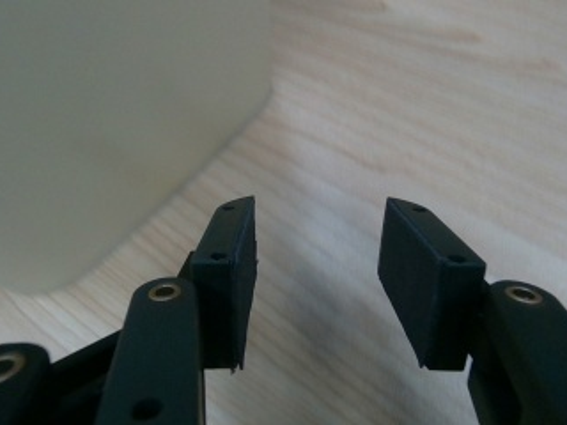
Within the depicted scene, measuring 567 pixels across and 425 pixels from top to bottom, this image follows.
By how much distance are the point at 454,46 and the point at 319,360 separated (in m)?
0.16

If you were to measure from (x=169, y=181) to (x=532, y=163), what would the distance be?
143mm

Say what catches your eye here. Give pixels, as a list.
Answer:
- bin (66, 114)

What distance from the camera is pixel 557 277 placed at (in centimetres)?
13.1

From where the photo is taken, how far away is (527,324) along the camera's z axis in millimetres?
62

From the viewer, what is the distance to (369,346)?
12.2 cm

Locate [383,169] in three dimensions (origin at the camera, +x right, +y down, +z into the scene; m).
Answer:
(0.040, -0.017, 0.154)

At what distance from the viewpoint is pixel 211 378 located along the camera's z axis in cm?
11.9

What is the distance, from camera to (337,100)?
0.17 meters

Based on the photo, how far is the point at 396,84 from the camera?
0.580ft

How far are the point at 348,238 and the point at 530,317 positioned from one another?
0.08 metres

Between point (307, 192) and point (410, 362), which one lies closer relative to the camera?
point (410, 362)

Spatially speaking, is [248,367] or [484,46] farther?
[484,46]

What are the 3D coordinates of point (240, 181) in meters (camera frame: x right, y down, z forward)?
(-0.017, -0.012, 0.154)

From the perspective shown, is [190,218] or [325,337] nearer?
[325,337]

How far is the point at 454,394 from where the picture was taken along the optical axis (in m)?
0.12

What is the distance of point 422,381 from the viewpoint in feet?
0.38

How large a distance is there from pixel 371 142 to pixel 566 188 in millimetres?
76
